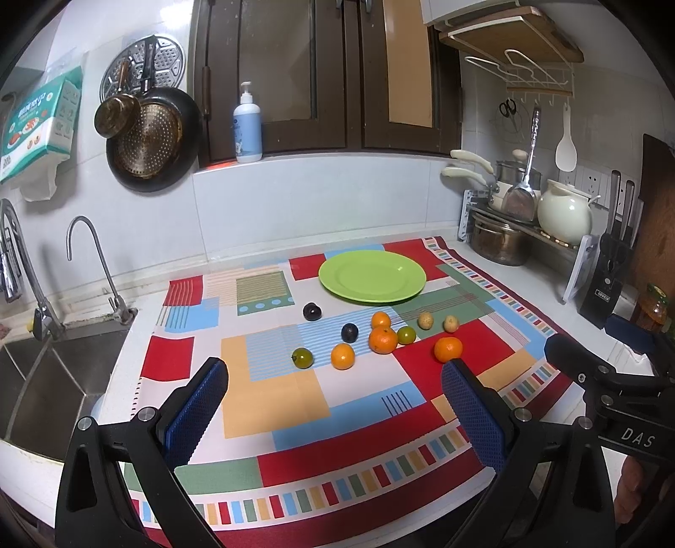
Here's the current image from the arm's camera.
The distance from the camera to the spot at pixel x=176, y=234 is 49 cm.
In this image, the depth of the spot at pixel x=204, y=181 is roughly 46 cm.
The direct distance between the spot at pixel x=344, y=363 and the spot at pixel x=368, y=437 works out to 10 cm.
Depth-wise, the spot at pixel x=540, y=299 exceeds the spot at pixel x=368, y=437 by 21 cm.
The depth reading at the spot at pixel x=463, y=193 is 69 cm.
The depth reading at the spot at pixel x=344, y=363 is 32 cm.
